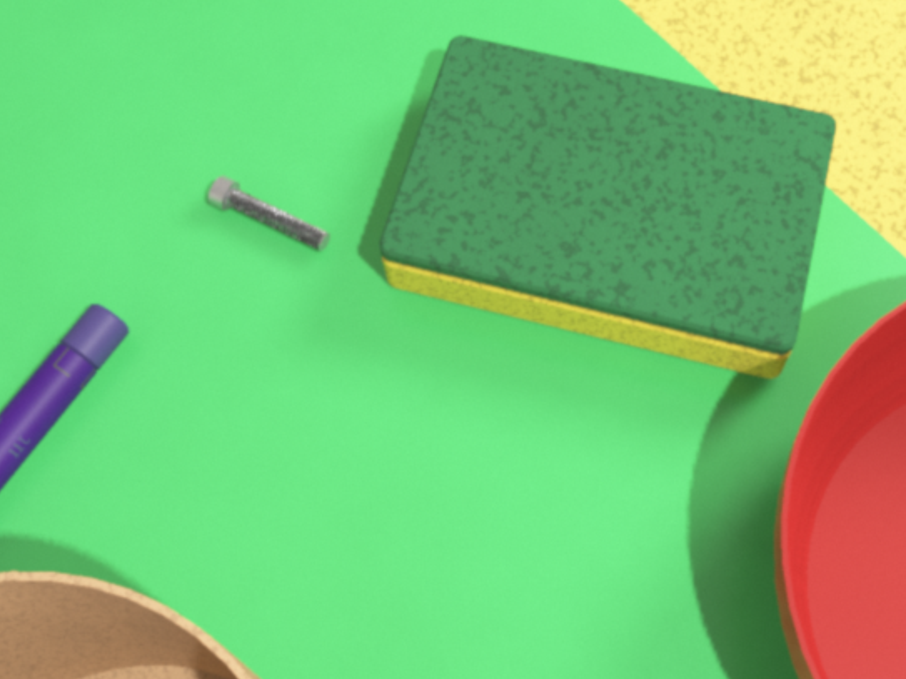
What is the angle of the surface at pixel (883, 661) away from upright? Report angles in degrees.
around 90°

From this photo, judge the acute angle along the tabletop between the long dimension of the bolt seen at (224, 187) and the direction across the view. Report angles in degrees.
around 29°

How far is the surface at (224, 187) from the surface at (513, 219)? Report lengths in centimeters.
around 8.8 cm

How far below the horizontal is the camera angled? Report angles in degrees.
around 68°

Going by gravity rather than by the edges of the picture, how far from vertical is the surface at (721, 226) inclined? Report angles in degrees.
around 90°

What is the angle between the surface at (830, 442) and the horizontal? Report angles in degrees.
around 63°

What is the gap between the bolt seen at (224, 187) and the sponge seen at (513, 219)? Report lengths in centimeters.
around 1.9 cm

